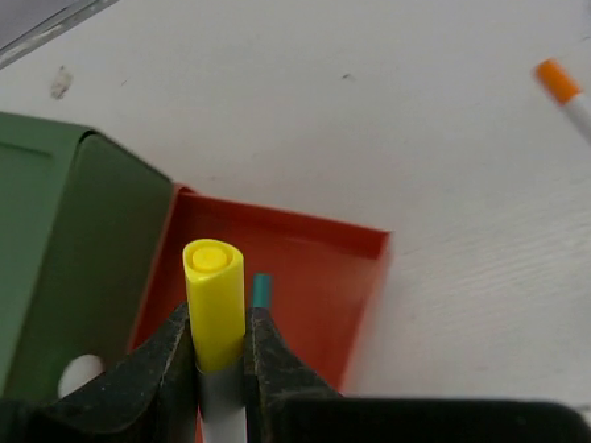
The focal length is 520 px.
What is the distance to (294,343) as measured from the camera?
0.286m

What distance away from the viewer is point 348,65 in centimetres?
39.8

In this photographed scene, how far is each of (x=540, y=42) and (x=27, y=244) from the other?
342mm

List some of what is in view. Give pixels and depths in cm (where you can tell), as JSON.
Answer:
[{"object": "yellow-capped marker", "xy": [214, 293], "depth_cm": 10.5}, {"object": "white round knob", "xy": [79, 373]}, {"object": "orange-red drawer", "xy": [318, 268], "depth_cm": 29.0}]

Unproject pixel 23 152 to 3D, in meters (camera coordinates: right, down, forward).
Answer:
(-0.100, -0.026, 0.183)

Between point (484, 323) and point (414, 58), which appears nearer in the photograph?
point (484, 323)

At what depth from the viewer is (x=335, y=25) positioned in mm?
408

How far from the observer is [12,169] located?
0.183 m

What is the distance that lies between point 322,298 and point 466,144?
0.156 m

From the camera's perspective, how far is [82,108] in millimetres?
457

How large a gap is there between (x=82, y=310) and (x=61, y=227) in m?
0.037

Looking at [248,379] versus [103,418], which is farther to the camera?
[248,379]

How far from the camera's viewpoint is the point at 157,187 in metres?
0.227

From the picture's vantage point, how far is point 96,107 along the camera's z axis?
45.3cm

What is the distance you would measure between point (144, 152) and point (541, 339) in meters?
0.322

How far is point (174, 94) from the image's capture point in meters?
0.434

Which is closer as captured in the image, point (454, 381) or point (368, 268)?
point (368, 268)

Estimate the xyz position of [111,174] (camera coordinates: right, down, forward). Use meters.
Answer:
(-0.071, -0.018, 0.195)
